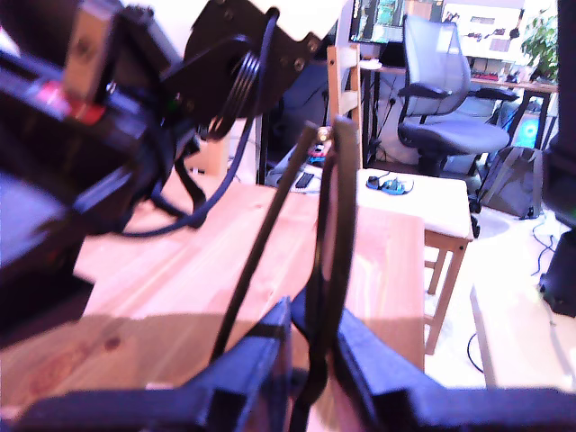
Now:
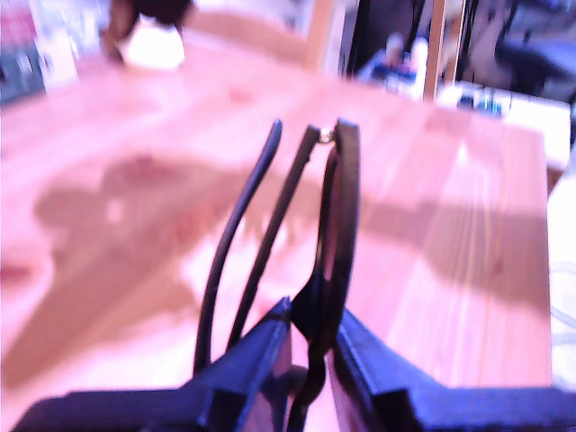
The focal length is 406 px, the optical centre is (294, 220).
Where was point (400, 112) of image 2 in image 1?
[296, 265]
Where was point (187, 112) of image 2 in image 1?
hidden
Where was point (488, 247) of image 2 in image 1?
hidden
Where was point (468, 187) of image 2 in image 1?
hidden
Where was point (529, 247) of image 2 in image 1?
hidden
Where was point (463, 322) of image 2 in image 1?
out of view
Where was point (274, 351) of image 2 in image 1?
on the gripper
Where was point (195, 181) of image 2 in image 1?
[79, 372]
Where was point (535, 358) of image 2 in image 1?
out of view
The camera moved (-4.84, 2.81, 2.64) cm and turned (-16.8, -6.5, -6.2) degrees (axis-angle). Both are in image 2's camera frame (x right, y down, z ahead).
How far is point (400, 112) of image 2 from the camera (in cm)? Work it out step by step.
In image 1: (296, 265)
Lens distortion: small
Corrected for the turn = (296, 265) rotated by (16.8, 6.5, 6.2) degrees = (344, 147)
Parallax in x = 344 - 400 = -56 px
Pixels from centre = 344 - 294 = 50 px
Depth = (focal length × move right - pixels from centre × move ahead) / parallax = (406 × (-4.84) - 50 × 2.64) / (-56) = (-1965.04 - 132) / (-56) = -2097.04 / (-56) = 37.4 cm
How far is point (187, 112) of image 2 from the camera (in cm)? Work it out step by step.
In image 1: hidden, so can't triangulate
Estimated depth ≈ 33.7 cm
